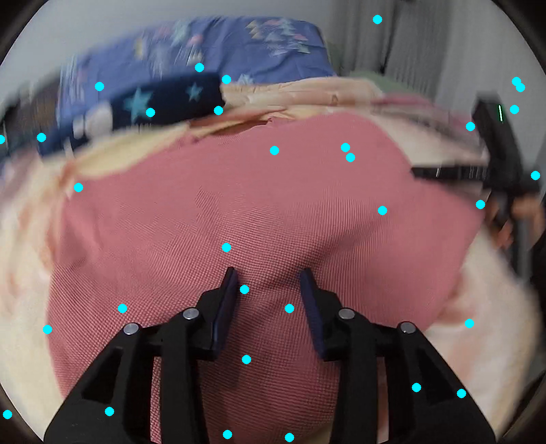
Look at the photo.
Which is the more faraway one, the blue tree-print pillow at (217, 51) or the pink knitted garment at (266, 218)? The blue tree-print pillow
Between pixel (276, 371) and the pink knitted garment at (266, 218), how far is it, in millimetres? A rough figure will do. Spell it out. One hundred two millimetres
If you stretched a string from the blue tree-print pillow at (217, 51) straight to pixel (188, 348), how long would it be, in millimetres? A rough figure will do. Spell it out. One thousand one hundred seventeen millimetres
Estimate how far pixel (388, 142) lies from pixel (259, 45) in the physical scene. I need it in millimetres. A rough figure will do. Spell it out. One thousand nine millimetres
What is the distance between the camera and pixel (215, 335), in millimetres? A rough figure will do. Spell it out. Seventy-one millimetres
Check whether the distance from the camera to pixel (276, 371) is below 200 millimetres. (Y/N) Y
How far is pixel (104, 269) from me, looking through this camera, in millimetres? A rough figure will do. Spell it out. One hundred fifteen millimetres
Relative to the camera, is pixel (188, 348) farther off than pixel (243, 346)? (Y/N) N
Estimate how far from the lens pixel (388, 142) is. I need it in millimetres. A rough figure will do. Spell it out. Two hundred thirty-five millimetres
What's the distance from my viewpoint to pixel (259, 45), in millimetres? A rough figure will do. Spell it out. Seven hundred ninety-eight millimetres
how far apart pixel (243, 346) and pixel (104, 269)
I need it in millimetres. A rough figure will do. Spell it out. One hundred twelve millimetres
